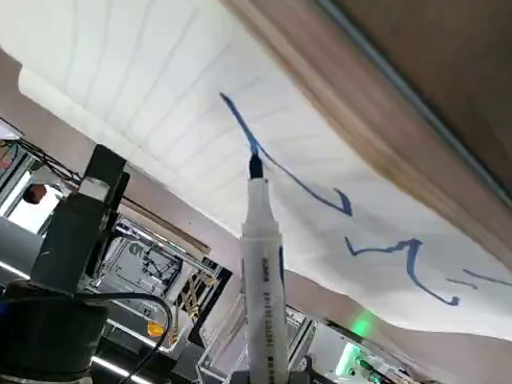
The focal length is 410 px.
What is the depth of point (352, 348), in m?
0.89
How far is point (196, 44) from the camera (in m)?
0.08
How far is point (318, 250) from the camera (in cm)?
19.7
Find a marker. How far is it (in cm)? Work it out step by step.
Pixel: (260, 239)
Edge pixels: (248, 324), (284, 322)
Size in the image = √((284 - 248)² + (324 - 322)²) = 36 px
True size ≈ 1.2 cm
Depth = focal length · true size / size in the image = 410 · 1.2 / 36 = 13.7 cm
